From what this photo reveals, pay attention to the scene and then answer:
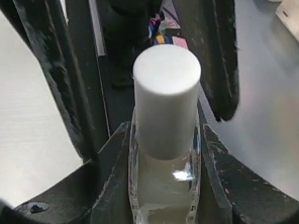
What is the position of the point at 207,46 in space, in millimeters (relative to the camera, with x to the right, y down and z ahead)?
(15, -17, 103)

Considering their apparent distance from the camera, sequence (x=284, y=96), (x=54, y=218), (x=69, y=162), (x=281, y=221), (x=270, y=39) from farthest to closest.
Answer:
1. (x=270, y=39)
2. (x=284, y=96)
3. (x=69, y=162)
4. (x=54, y=218)
5. (x=281, y=221)

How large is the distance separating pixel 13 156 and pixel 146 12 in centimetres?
23.8

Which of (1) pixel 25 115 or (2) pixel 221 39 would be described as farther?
(1) pixel 25 115

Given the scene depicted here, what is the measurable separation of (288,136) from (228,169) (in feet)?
1.565

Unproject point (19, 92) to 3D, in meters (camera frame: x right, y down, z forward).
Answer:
(-0.165, -0.026, 0.514)

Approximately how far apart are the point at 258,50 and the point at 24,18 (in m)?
0.589

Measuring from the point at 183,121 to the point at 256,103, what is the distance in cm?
49.5

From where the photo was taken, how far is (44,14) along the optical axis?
0.288ft

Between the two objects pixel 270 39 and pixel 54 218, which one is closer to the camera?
pixel 54 218

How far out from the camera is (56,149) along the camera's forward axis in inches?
18.80

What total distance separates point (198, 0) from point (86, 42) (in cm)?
50.2

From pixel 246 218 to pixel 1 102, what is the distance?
478 millimetres

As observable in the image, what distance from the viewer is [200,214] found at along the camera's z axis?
117mm

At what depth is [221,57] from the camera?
0.100 meters

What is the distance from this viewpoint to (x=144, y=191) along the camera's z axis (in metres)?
0.115

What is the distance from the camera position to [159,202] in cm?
11.7

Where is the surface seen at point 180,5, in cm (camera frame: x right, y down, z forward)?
(1.0, -3.3, 12.2)

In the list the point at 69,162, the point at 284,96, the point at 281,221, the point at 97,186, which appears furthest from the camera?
the point at 284,96

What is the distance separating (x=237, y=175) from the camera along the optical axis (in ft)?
0.318

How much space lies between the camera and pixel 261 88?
588 mm

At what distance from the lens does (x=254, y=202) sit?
0.262 ft

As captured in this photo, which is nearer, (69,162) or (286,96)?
(69,162)
